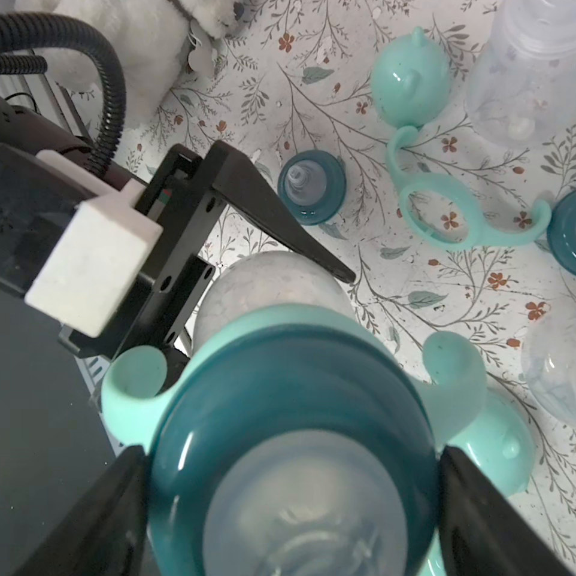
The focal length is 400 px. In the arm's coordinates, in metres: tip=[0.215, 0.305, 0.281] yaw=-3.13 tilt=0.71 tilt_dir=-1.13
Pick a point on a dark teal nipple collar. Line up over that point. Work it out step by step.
Dark teal nipple collar: pixel (293, 439)
Where the gripper would land: (295, 473)
Error right in the picture ~ 0.007 m
Error up in the picture ~ 0.012 m
Picture right, in the arm's axes = (cos(yaw), sin(yaw)) = (cos(-3.13), sin(-3.13)) = (-1.000, -0.012)
Picture up, in the arm's axes = (-sin(yaw), cos(yaw)) = (0.012, -1.000)
Move = error right * picture right + error up * picture up = 0.007 * (-1.000, -0.012) + 0.012 * (0.012, -1.000) = (-0.007, -0.012) m
Target = tip + move = (0.215, 0.305) + (-0.007, -0.012) = (0.208, 0.293) m
Length of the move = sqrt((-0.007)**2 + (-0.012)**2) = 0.014 m
Lined up to begin with (within 0.02 m)? 0.014 < 0.02, so yes
